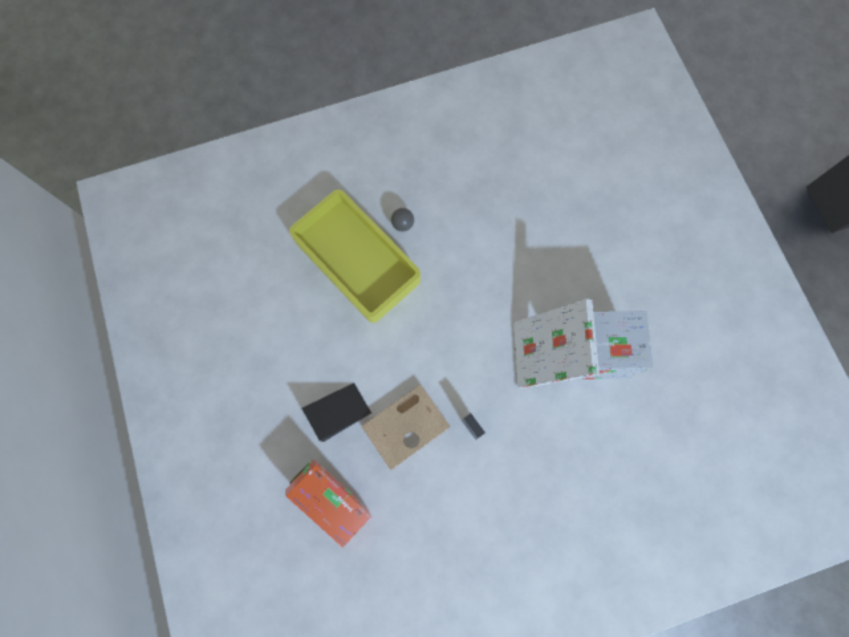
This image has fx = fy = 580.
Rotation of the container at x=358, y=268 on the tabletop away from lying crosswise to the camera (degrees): 47
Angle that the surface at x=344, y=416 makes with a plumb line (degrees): 65
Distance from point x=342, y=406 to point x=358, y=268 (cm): 24.6
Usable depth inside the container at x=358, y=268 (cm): 3.4
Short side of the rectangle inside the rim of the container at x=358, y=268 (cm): 10.6
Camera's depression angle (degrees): 76
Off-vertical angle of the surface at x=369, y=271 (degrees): 90
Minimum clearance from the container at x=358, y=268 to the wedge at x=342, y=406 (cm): 10.8
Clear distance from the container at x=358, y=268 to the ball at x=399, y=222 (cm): 2.4
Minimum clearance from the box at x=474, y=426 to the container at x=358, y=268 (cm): 22.4
